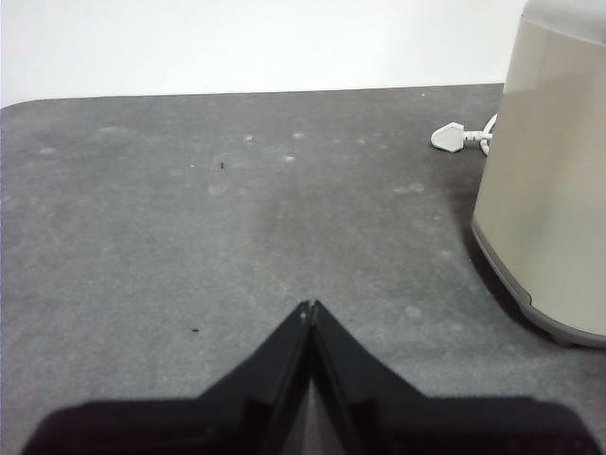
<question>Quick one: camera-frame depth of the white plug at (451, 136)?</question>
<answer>The white plug at (451, 136) sits about 50.7 cm away.</answer>
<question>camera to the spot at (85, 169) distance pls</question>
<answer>Estimated at 46.9 cm.</answer>
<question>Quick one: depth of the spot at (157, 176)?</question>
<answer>Looks like 45.4 cm.</answer>
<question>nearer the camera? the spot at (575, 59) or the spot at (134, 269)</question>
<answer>The nearer one is the spot at (575, 59).</answer>
